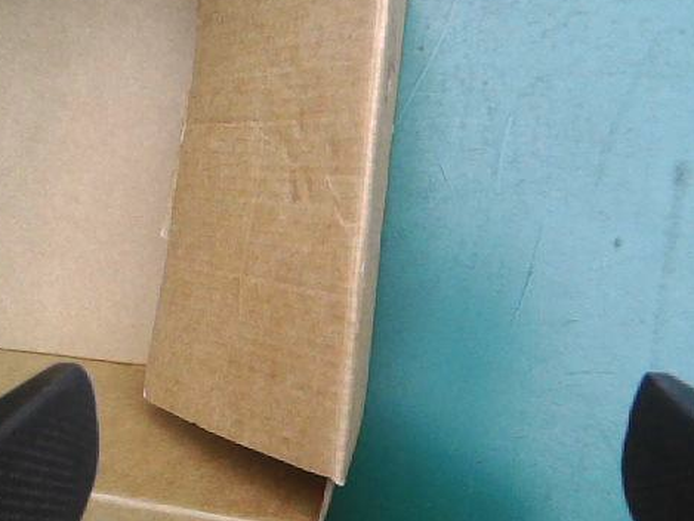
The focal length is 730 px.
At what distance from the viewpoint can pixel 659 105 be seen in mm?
299

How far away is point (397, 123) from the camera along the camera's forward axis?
0.31 metres

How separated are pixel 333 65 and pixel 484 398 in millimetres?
165

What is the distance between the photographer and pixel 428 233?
1.018 feet

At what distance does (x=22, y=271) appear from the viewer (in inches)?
12.86

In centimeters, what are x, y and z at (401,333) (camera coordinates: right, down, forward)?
(2.3, 3.1, 31.2)

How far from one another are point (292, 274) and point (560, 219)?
0.14 metres

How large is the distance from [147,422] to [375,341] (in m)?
0.10

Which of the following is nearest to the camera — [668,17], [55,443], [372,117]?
[55,443]

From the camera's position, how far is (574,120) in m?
0.30

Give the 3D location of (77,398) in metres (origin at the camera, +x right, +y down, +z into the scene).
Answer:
(-0.041, 0.021, 0.115)

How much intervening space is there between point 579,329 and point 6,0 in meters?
0.29

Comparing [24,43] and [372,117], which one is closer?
[372,117]

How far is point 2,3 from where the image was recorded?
1.068 feet

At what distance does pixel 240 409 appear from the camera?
219 millimetres

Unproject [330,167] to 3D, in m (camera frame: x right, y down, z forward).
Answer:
(-0.005, -0.026, 0.203)

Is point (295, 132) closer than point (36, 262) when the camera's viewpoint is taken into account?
Yes

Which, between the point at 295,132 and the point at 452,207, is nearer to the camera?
the point at 295,132

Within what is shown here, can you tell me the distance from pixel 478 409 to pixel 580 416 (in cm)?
4.1

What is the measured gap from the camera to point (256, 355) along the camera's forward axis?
21.7 centimetres

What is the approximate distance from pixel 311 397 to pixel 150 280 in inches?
5.77

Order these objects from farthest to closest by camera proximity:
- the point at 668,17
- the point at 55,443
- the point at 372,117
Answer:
the point at 668,17
the point at 372,117
the point at 55,443

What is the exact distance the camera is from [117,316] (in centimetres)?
32.3
